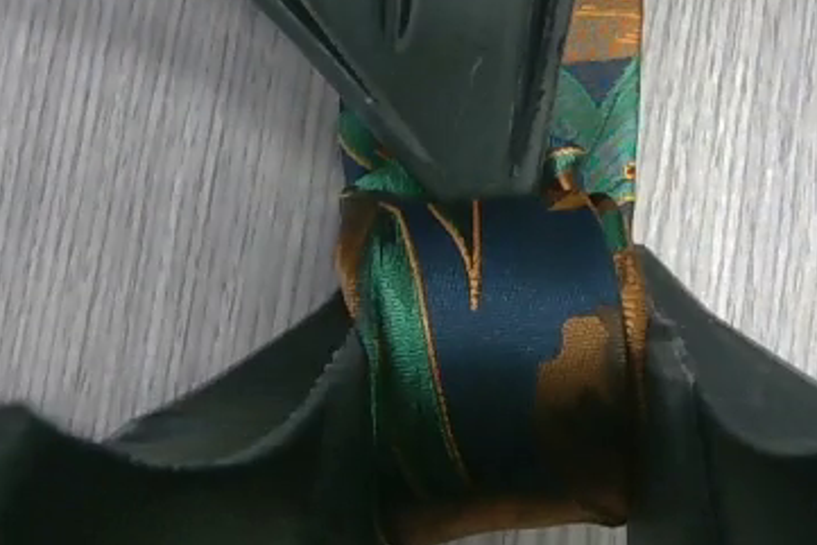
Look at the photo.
| the necktie distance from viewpoint | 0.107 m. |
